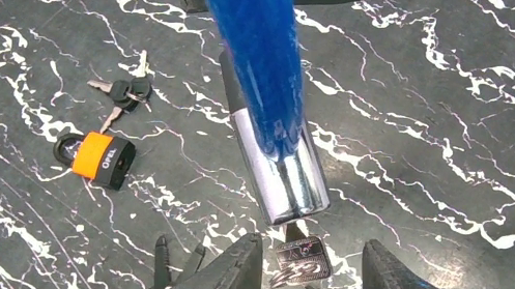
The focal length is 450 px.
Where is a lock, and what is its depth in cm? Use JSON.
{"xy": [101, 162], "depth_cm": 40.6}
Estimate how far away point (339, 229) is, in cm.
42.7
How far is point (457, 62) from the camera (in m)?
0.48
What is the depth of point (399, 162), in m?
0.45
